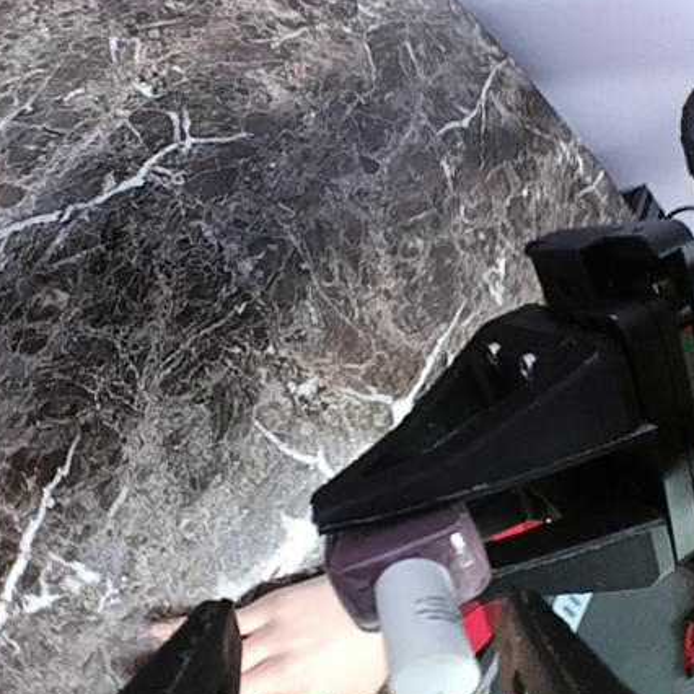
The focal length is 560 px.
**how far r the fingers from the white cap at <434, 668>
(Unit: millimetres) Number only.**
16

